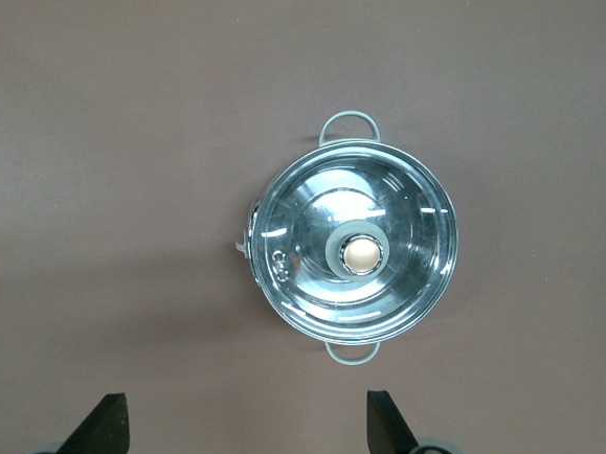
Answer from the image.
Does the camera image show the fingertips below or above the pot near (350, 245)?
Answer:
below
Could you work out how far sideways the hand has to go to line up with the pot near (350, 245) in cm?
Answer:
9.3 centimeters right
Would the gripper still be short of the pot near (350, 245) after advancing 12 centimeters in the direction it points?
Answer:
yes
